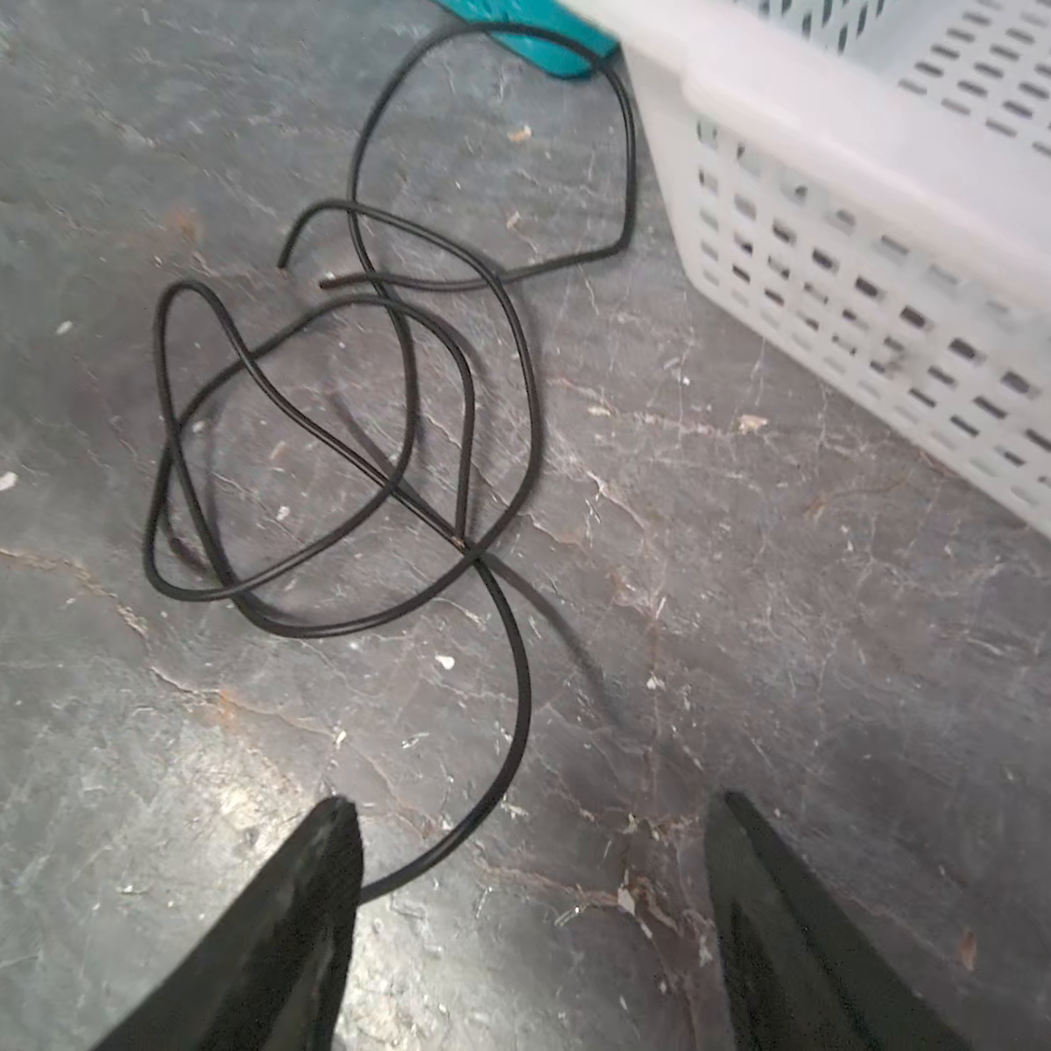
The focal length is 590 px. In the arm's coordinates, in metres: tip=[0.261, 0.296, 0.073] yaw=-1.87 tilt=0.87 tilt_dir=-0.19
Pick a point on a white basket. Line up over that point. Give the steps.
White basket: pixel (1047, 213)
Spot straight below the gripper: (560, 810)
Gap right in the picture ≈ 0.070 m
Gap up in the picture ≈ 0.066 m
Picture right, in the arm's axes = (cos(yaw), sin(yaw)) = (cos(-1.87), sin(-1.87)) = (-0.295, -0.956)
Picture up, in the arm's axes = (-sin(yaw), cos(yaw)) = (0.956, -0.295)
Move = gap right × picture right + gap up × picture up = 0.070 × (-0.295, -0.956) + 0.066 × (0.956, -0.295) = (0.042, -0.086) m
Goal = tip + move = (0.261, 0.296) + (0.042, -0.086) = (0.303, 0.210) m
Distance to move = √(0.042² + (-0.086)²) = 0.096 m
Lined up before moving (within 0.02 m)? 0.096 ≥ 0.02, so no
